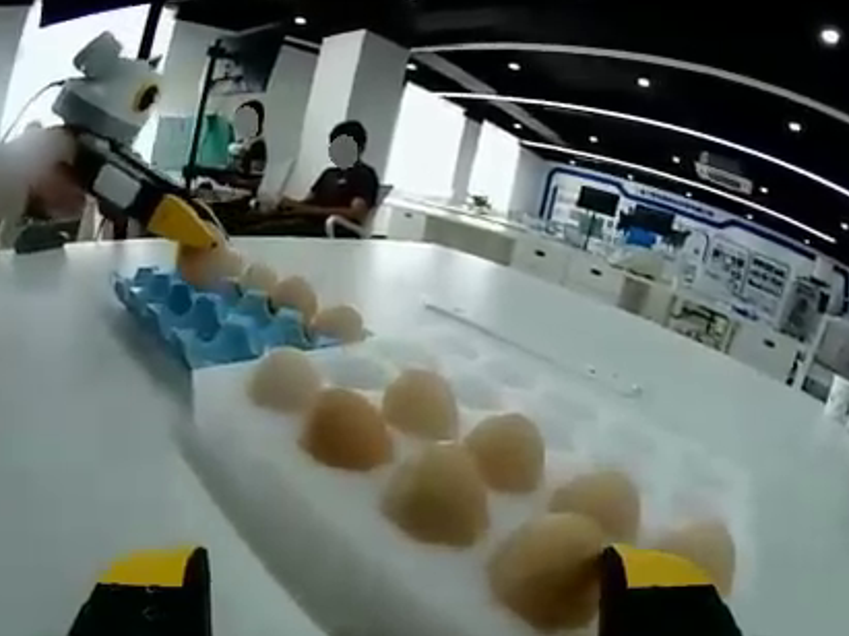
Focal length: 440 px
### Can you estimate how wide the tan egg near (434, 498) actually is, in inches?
Best guess: 1.5 in.

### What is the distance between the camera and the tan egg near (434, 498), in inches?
Its depth is about 6.0 in.

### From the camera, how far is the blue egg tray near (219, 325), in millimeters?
Around 298 mm.

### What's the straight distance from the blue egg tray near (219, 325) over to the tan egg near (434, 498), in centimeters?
Estimated: 21.8 cm.

